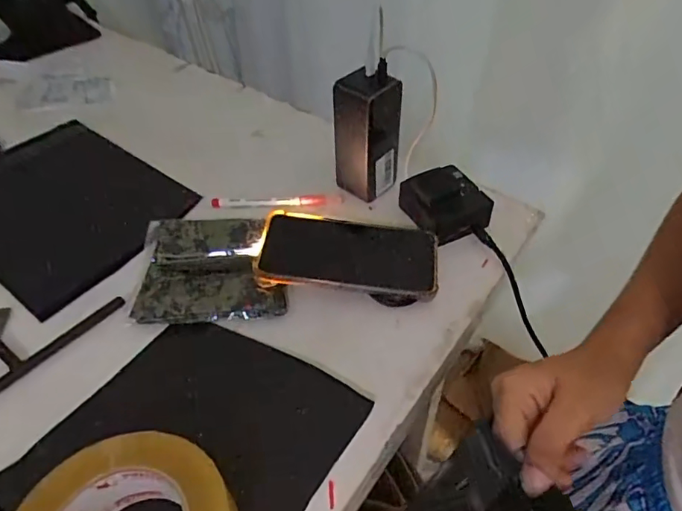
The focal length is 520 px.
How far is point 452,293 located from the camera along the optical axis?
47.8cm

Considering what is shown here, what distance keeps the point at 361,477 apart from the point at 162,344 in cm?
20.1

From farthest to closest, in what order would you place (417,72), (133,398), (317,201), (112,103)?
(112,103) → (317,201) → (417,72) → (133,398)

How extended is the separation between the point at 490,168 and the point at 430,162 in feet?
0.317

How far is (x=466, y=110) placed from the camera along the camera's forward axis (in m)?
0.573

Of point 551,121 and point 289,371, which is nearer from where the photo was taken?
point 289,371

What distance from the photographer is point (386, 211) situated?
1.885 ft

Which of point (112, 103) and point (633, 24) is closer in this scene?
point (633, 24)

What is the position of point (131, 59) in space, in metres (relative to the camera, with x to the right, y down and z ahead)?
(-0.321, -0.303, 0.829)

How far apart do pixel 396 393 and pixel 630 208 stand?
0.489 metres

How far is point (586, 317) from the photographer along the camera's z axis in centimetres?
75.1

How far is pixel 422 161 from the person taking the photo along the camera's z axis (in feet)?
1.959

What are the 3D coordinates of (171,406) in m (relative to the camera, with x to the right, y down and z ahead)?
(-0.134, 0.120, 0.426)

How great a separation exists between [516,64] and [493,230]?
185 mm

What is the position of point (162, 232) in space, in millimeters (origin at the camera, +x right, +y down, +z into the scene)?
(-178, -24, 540)

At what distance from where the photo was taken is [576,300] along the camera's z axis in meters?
0.748

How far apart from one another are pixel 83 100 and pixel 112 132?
2.28 inches

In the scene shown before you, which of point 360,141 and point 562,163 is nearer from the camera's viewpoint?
point 360,141

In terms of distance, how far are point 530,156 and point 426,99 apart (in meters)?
0.216

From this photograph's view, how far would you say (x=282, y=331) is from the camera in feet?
1.499

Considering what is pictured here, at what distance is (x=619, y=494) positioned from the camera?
1.093ft

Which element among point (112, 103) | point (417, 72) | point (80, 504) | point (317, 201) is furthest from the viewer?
point (112, 103)

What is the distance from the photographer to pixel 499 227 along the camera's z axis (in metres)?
0.589
